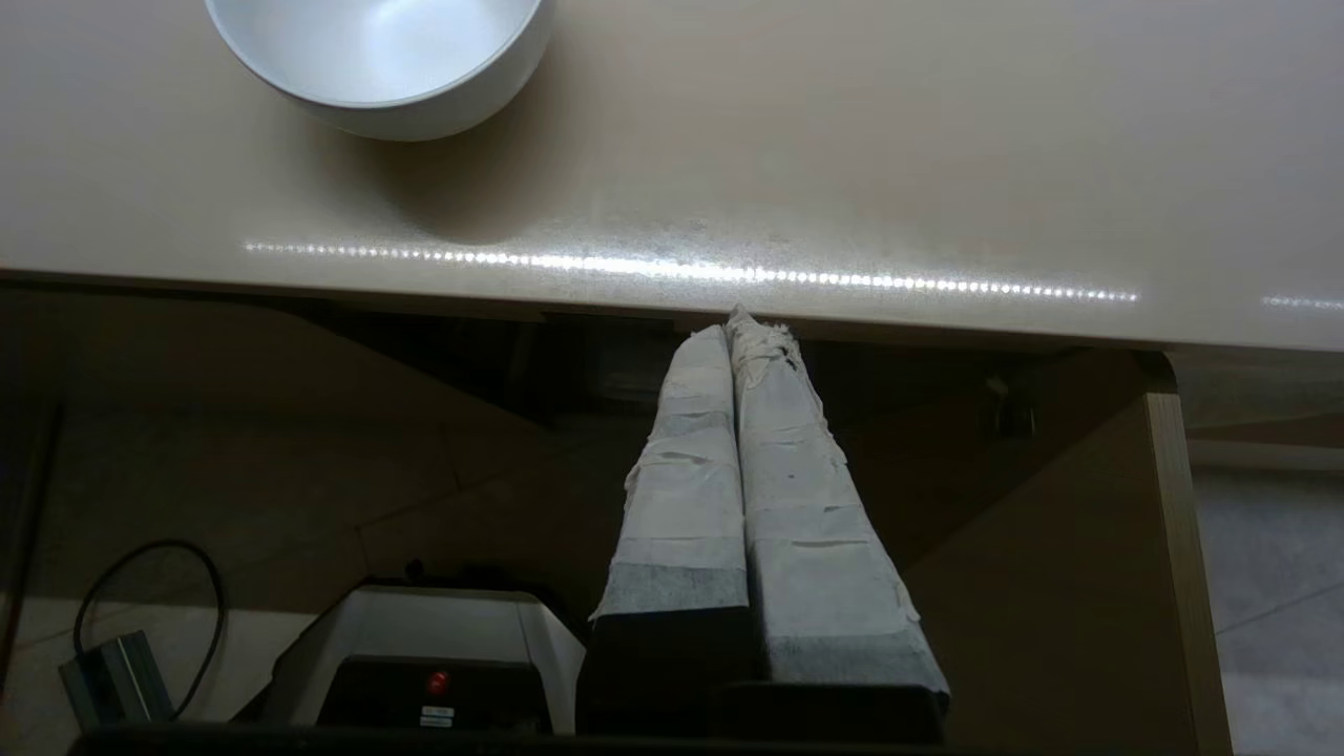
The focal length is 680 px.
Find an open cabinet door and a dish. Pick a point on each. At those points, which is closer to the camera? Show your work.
Open cabinet door: at (1071, 587), depth ~ 36.1 cm
Dish: at (379, 51), depth ~ 26.3 cm
Depths: 26.3 < 36.1
Closer to the camera: dish
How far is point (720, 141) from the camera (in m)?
0.276
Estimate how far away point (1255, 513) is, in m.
1.150
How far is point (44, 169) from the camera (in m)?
0.269
